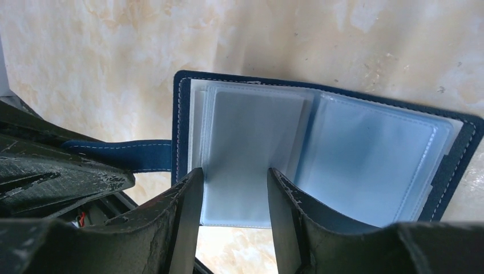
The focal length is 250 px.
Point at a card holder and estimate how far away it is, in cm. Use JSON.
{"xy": [378, 154], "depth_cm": 13.1}
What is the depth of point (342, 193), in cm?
14.5
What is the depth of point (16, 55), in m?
0.395
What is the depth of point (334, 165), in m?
0.144
